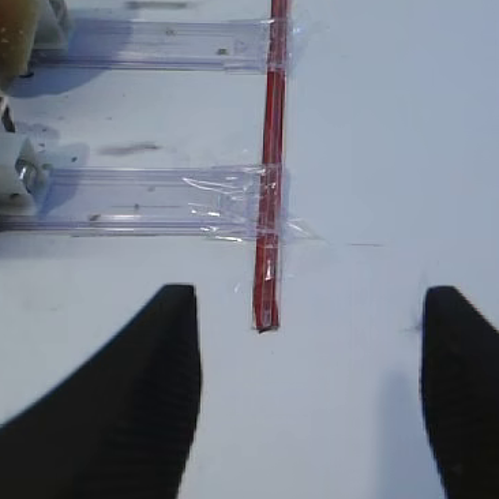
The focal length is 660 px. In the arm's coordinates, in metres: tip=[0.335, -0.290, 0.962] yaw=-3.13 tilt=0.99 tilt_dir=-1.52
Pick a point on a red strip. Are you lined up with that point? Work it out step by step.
Red strip: pixel (267, 271)
Spot straight below the gripper: (333, 487)
Gap right in the image ≈ -0.029 m
Gap up in the image ≈ 0.090 m
Image right, in the arm's axes = (cos(yaw), sin(yaw)) = (cos(-3.13), sin(-3.13)) = (-1.000, -0.012)
Image up, in the arm's axes = (-sin(yaw), cos(yaw)) = (0.012, -1.000)
Move = gap right · image right + gap up · image up = -0.029 · (-1.000, -0.012) + 0.090 · (0.012, -1.000) = (0.030, -0.090) m
Goal = tip + move = (0.335, -0.290) + (0.030, -0.090) = (0.365, -0.380) m
Distance to move = √(0.030² + (-0.090)²) = 0.095 m
Lined up (within 0.02 m)? 0.095 ≥ 0.02, so no
